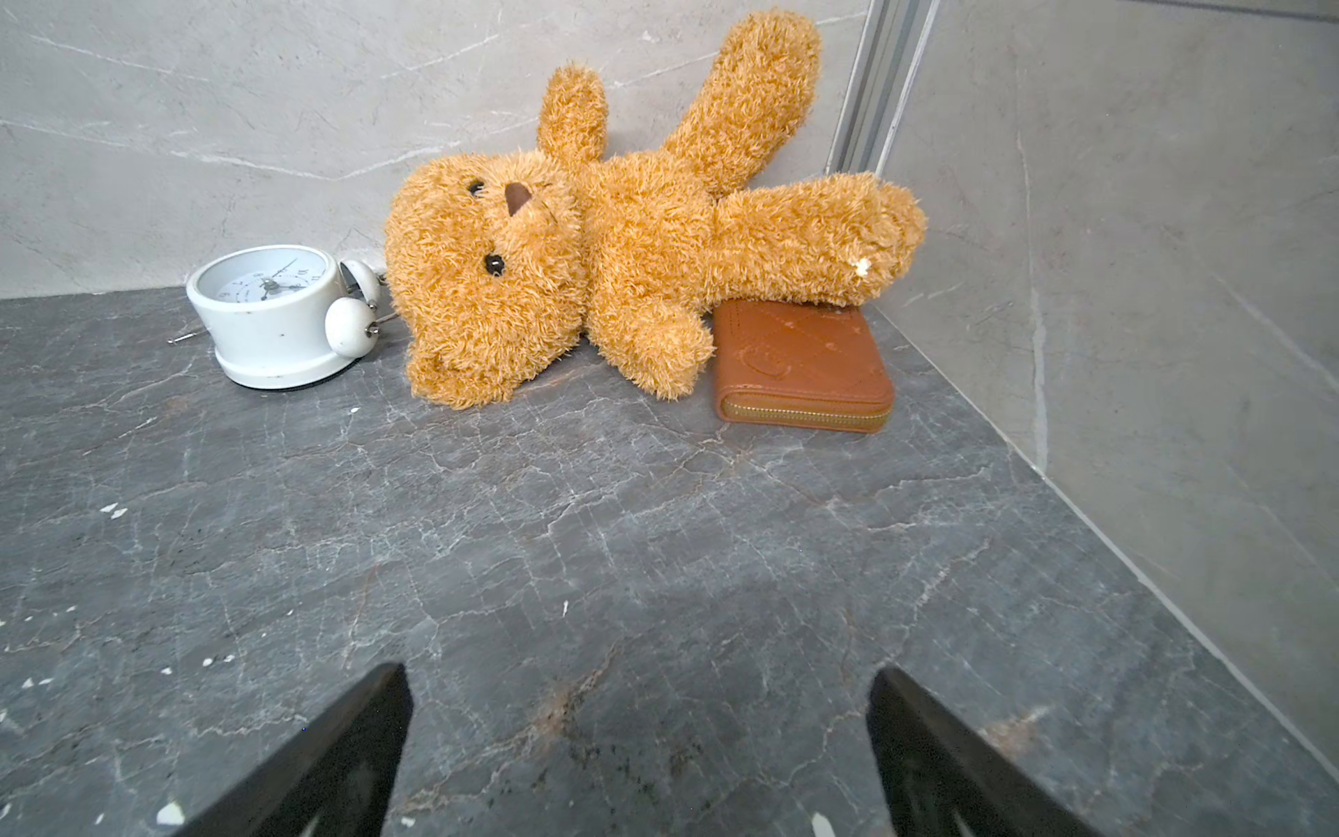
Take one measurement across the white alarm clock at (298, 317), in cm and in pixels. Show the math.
True size ≈ 8.9 cm
Edge pixels: (265, 246), (326, 376)
Apparent size = √((326 - 265)² + (376 - 246)²) = 144 px
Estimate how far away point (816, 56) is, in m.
0.301
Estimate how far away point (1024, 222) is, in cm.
33.1
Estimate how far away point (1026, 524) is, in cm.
24.0
